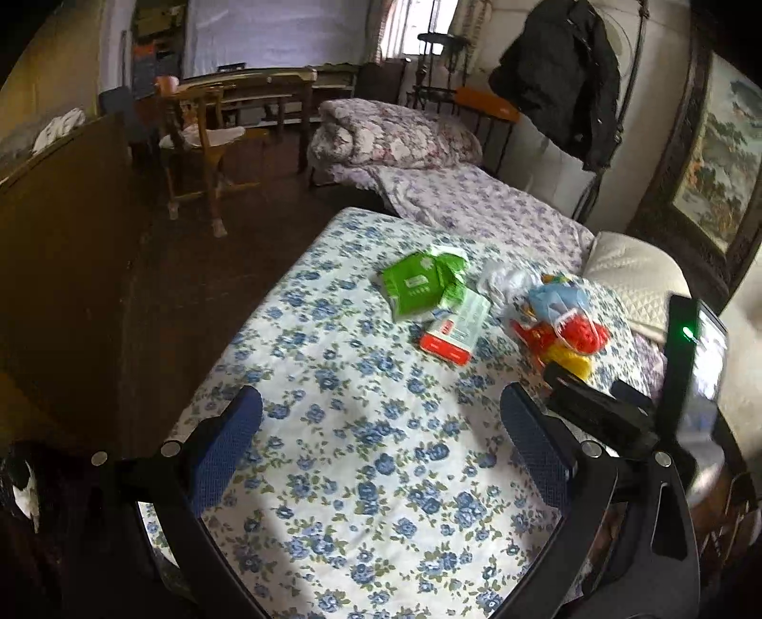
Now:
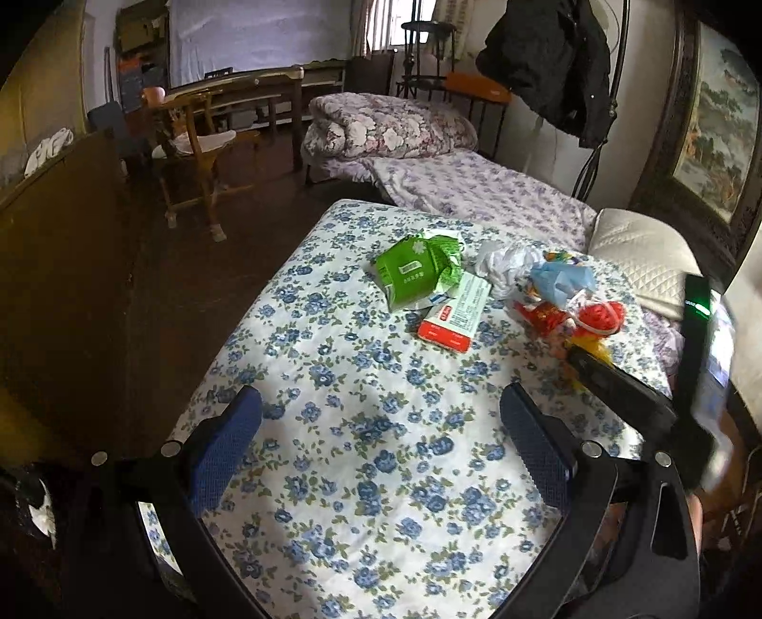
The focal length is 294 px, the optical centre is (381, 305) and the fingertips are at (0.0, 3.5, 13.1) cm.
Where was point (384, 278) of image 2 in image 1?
[389, 289]
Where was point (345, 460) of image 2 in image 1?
[347, 461]
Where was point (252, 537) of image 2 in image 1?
[253, 532]
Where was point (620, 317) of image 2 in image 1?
[603, 338]
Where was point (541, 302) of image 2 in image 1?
[537, 322]
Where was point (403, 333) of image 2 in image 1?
[406, 343]
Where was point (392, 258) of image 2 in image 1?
[399, 272]
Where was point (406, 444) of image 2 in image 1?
[405, 448]
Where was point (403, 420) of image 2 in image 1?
[402, 426]
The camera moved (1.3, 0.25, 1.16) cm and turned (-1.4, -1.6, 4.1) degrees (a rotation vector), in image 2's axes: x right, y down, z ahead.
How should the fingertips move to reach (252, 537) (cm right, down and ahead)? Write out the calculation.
Match in image 1: (253, 532)
Lens distortion: too large to triangulate
Estimated depth ≈ 13.0 cm
Right of the camera ≈ -8.3 cm
Down from the camera ≈ 14.9 cm
Offset = (right, down, depth) − fingertips = (-8.3, 14.9, 13.0) − (0.0, 3.5, 13.1) = (-8.3, 11.4, -0.1) cm
Would the fingertips close on that exact spot? no
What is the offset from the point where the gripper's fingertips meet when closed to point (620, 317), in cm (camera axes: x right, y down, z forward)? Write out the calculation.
Match in image 1: (603, 338)
Lens distortion: too large to triangulate
Estimated depth ≈ 19.2 cm
Right of the camera ≈ 20.7 cm
Down from the camera ≈ 1.0 cm
Offset = (right, down, depth) − fingertips = (20.7, 1.0, 19.2) − (0.0, 3.5, 13.1) = (20.7, -2.5, 6.1) cm
Would the fingertips close on that exact spot? no
